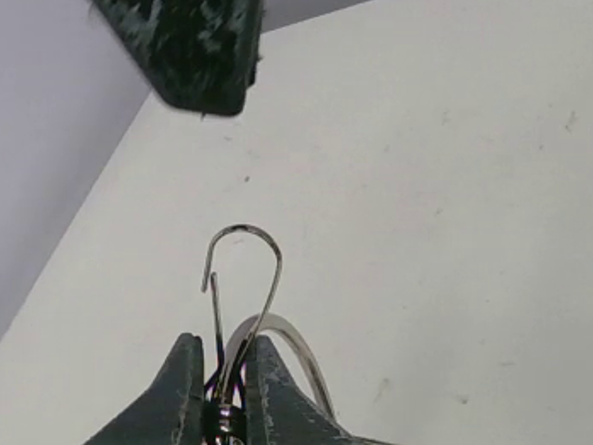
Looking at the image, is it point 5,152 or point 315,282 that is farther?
point 5,152

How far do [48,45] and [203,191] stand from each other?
0.998ft

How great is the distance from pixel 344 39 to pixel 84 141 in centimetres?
34.5

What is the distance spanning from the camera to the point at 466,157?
0.479 metres

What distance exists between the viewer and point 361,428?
38.7cm

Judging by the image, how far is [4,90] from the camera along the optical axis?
72.9 centimetres

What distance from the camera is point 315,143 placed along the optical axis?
58.6 centimetres

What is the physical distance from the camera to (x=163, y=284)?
1.901ft

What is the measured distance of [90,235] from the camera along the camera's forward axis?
2.329 feet

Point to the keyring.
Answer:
[245, 233]

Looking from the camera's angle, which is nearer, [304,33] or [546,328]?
[546,328]

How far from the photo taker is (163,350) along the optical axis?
1.722 ft

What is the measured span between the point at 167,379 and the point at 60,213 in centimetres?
71.4

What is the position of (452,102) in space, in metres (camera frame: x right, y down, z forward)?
(0.117, -0.089, 0.523)

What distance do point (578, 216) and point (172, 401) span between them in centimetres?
35.3

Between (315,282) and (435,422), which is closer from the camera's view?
(435,422)

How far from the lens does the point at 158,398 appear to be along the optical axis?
0.329 ft

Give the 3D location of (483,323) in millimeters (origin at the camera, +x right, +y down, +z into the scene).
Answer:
(106, 58, 389)
